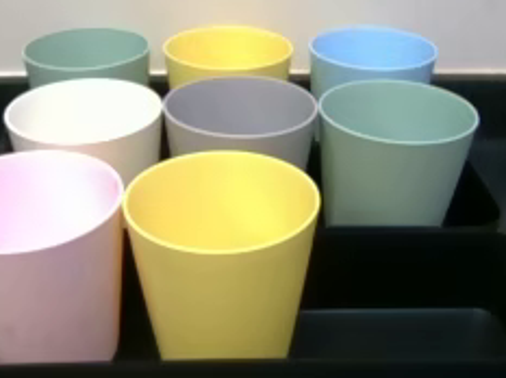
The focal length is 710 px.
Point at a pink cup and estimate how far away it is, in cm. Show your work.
Location: (22, 211)
Endpoints: (20, 153), (28, 362)
Size in pixels = √((28 - 20)² + (362 - 153)²) = 209 px
True size ≈ 8.7 cm
Distance = focal length × true size / size in pixels = 710 × 8.7 / 209 = 29.6 cm
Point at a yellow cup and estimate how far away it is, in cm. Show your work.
Location: (220, 207)
Endpoints: (222, 150), (222, 357)
Size in pixels = 357 - 150 = 207 px
True size ≈ 8.6 cm
Distance = focal length × true size / size in pixels = 710 × 8.6 / 207 = 29.5 cm
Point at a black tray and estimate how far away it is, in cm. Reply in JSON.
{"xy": [444, 335], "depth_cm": 33.5}
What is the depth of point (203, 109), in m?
0.367
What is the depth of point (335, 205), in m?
0.347
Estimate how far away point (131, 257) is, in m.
0.301
